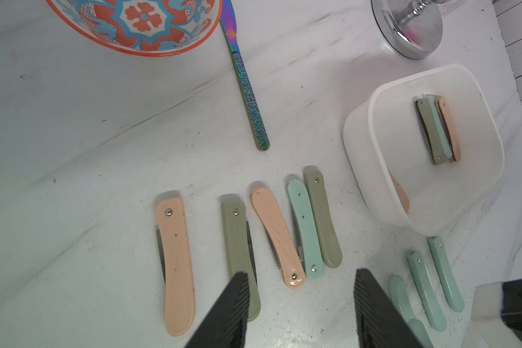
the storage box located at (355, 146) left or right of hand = right
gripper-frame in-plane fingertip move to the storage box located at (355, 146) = right by 3 inches, then down by 2 inches
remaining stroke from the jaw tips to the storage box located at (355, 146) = 8 inches
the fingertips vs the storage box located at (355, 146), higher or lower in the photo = lower
